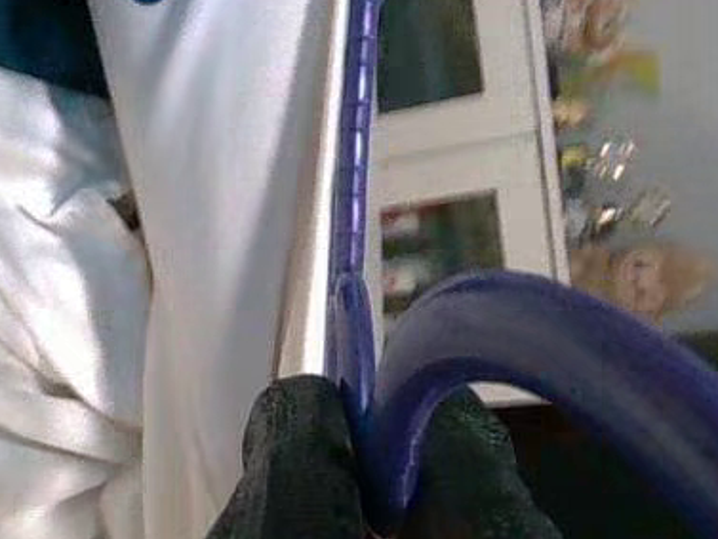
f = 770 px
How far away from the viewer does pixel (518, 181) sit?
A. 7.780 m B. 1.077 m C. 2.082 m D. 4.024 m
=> B.
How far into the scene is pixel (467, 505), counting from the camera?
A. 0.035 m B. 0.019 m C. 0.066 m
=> C.
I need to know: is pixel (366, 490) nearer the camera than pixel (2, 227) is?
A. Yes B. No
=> A.
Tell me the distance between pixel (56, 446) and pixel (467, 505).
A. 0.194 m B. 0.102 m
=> A.
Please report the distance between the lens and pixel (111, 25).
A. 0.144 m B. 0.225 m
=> B.
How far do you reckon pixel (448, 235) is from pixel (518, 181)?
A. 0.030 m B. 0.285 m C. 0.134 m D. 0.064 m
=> C.
